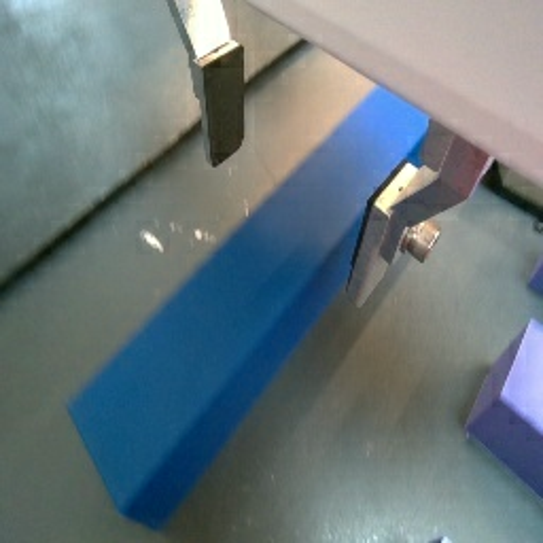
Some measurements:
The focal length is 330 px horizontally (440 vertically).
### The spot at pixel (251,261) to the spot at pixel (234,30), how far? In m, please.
0.176 m

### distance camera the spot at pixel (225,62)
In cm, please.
13.6 cm

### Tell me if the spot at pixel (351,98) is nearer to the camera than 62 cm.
yes

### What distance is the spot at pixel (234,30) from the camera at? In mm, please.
250 mm

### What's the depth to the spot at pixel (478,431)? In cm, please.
13.3 cm

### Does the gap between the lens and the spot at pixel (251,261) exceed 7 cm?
yes

